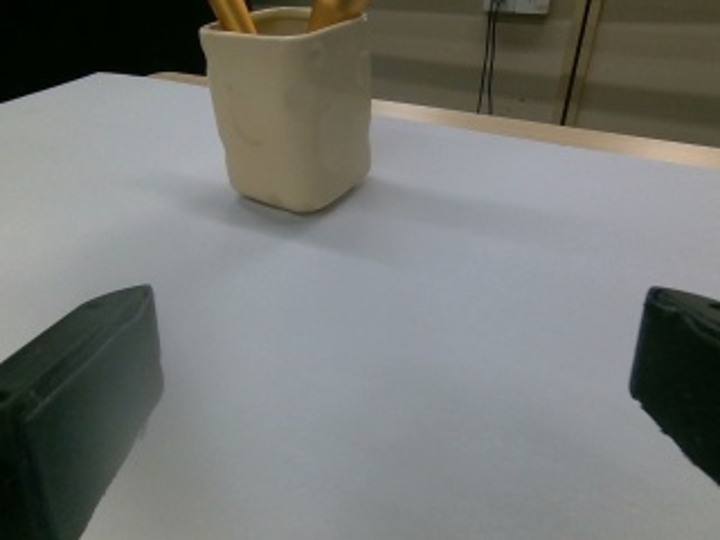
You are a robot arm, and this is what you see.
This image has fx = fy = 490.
**Depth order question: does the point at 518,448 come after the point at 91,95 going away from the camera?**
Nope.

**For the point at 246,158 and the point at 536,55, which is farther from the camera?**
The point at 536,55 is deeper.

**Is the point at 633,133 more distant from the camera than 2200 millimetres?**
Nope.

**Give me the depth of the point at 457,118.**
It's roughly 510 millimetres from the lens.

